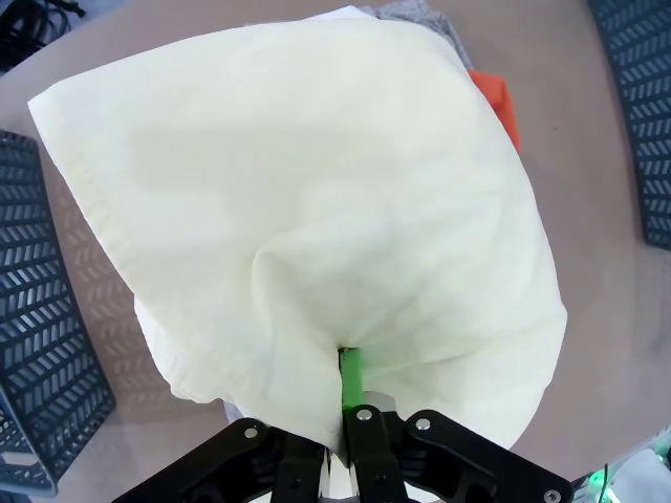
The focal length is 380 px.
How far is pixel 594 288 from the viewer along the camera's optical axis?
0.288m

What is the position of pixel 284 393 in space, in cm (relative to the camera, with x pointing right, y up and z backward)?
(-1.4, -3.9, -9.9)

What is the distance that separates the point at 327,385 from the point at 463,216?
0.234 ft

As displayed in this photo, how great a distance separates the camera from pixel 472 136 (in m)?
0.123

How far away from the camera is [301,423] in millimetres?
96

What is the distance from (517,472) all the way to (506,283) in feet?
0.238

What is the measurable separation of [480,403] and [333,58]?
0.148 m

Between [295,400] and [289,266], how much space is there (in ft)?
0.129

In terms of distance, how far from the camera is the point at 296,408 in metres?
0.098

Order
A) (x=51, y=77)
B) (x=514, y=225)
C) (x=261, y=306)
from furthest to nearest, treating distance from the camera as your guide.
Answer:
(x=51, y=77) → (x=514, y=225) → (x=261, y=306)

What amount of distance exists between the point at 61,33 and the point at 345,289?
167.0 cm

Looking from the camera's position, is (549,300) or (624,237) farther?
(624,237)

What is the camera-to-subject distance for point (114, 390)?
11.84 inches

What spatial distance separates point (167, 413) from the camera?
0.303 meters

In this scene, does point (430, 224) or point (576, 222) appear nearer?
point (430, 224)

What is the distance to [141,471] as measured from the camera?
315 millimetres

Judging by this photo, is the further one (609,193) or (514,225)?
(609,193)

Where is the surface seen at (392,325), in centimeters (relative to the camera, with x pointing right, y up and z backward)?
(2.1, -2.6, -13.1)

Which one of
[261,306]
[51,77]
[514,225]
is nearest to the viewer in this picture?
[261,306]

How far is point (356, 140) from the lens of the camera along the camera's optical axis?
0.120 meters

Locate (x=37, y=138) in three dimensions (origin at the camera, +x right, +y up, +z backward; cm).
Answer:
(-27.8, 10.7, -26.6)

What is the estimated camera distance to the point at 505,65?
0.855ft

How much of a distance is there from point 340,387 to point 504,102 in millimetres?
174
